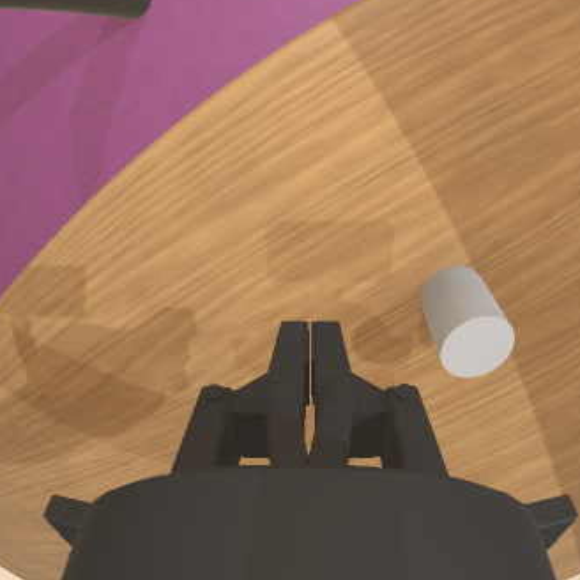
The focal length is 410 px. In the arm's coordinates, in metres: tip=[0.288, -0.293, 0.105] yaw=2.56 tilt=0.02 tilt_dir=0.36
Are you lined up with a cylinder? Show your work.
Cylinder: pixel (465, 322)
Where the gripper would land: (314, 225)
Offset right in the image ≈ 0.067 m
Offset up in the image ≈ -0.025 m
Image right, in the arm's axes = (cos(yaw), sin(yaw)) = (cos(2.56), sin(2.56)) = (-0.836, 0.549)
Image up, in the arm's axes = (-sin(yaw), cos(yaw)) = (-0.549, -0.836)
Move = offset right * image right + offset up * image up = 0.067 * (-0.836, 0.549) + (-0.025) * (-0.549, -0.836) = (-0.042, 0.058) m
New position = tip + move = (0.288, -0.293) + (-0.042, 0.058) = (0.246, -0.235) m
Distance to move = sqrt((-0.042)^2 + 0.058^2) = 0.072 m
Lined up (within 0.02 m)? 0.072 >= 0.02, so no
